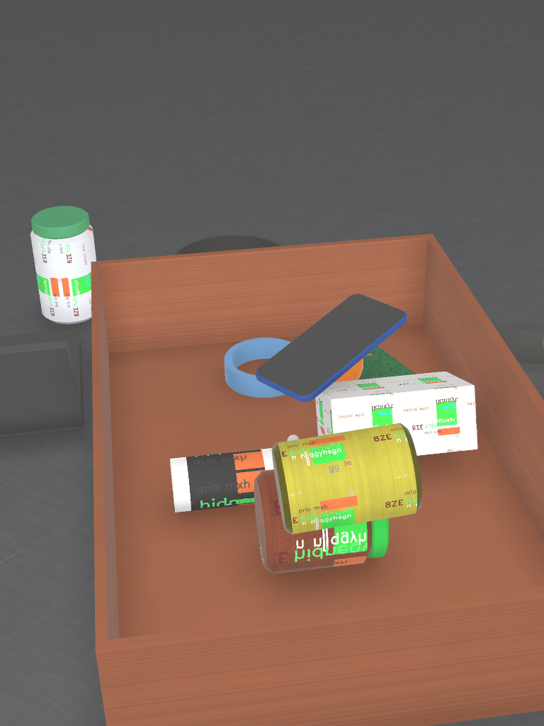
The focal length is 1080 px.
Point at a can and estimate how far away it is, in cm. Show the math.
Position in the image: (347, 478)
Edge pixels: (277, 489), (418, 466)
Span in the image = sqrt((418 - 277)**2 + (489 - 466)**2) = 143 px
Physical span ~ 11.2 cm
Distance from the camera = focal length * physical span / span in the image = 1080 * 11.2 / 143 = 84.6 cm
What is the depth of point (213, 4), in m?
2.80
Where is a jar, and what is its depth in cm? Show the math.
Position in the image: (64, 263)
Edge pixels: (57, 206), (74, 323)
Span in the image = sqrt((74 - 57)**2 + (323 - 206)**2) = 118 px
Physical span ~ 14.6 cm
Distance from the camera = focal length * physical span / span in the image = 1080 * 14.6 / 118 = 133.6 cm
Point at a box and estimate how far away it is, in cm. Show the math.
Position in the image: (406, 403)
Edge pixels: (317, 424), (475, 409)
Span in the image = sqrt((475 - 317)**2 + (424 - 409)**2) = 159 px
Physical span ~ 15.9 cm
Distance from the camera = focal length * physical span / span in the image = 1080 * 15.9 / 159 = 108.0 cm
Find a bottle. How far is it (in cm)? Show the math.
Position in the image: (217, 478)
Edge pixels: (220, 453), (225, 506)
Span in the image = sqrt((225 - 220)**2 + (506 - 453)**2) = 53 px
Physical span ~ 5.0 cm
Distance from the camera = focal length * physical span / span in the image = 1080 * 5.0 / 53 = 101.9 cm
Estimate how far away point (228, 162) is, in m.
1.82
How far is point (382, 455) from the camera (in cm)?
84.0
